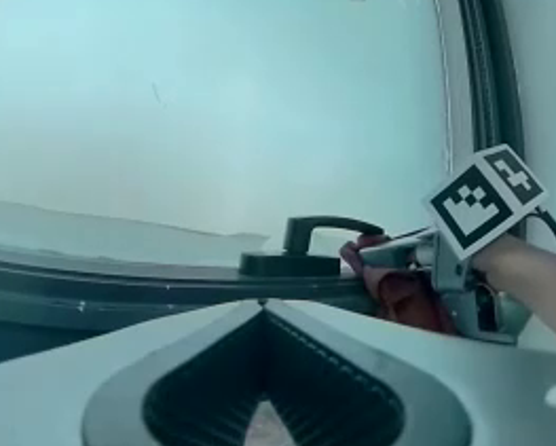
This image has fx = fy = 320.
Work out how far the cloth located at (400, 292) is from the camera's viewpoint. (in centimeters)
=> Close to 32.8 centimeters.
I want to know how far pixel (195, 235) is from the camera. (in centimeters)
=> Pixel (195, 235) sits about 30.2 centimeters away.
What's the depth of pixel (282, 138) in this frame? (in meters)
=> 0.351 meters.
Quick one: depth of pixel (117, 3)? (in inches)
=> Depth: 9.3 inches.
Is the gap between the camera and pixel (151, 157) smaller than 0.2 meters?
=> no
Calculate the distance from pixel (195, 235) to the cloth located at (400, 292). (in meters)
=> About 0.214 meters apart.
